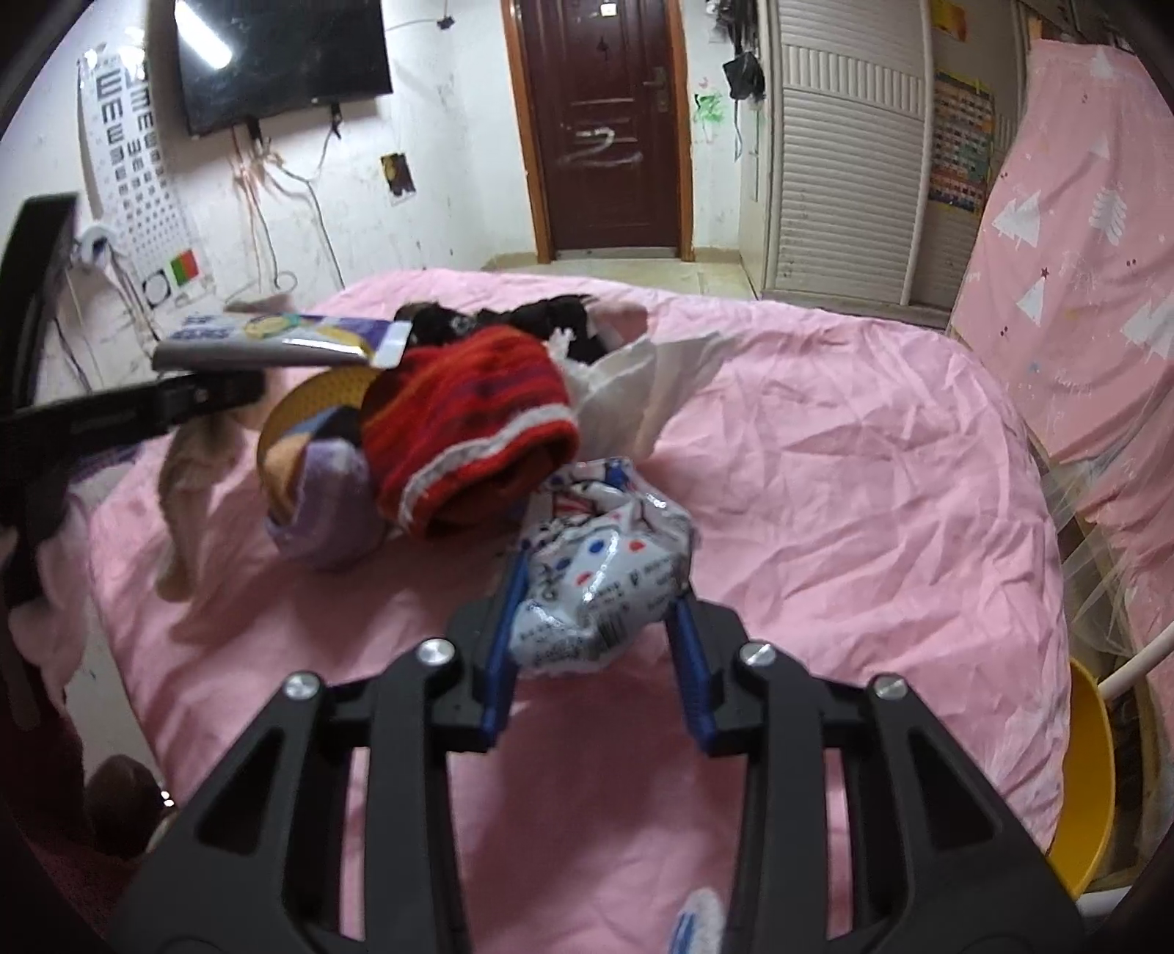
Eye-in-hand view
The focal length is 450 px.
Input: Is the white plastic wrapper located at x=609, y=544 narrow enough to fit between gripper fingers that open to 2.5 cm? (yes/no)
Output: no
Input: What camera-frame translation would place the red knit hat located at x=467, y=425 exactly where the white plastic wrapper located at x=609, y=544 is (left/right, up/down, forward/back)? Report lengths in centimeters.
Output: 4.1 cm right, 2.9 cm down, 3.1 cm back
